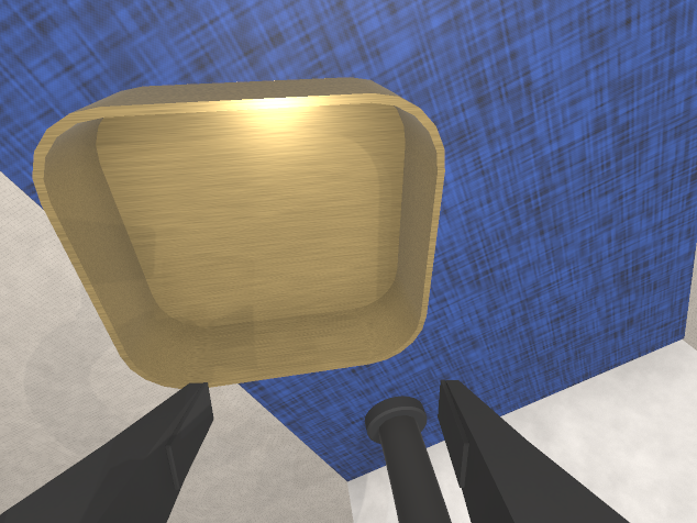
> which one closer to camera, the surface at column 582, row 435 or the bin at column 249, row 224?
The bin at column 249, row 224.
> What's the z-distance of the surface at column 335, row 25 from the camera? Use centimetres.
About 26.8cm.
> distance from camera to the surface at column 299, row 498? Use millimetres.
About 1937mm.
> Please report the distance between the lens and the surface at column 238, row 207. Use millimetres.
About 327mm.
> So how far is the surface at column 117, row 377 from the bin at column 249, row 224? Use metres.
About 1.257m.
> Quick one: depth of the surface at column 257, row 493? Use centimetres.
About 184.4cm.
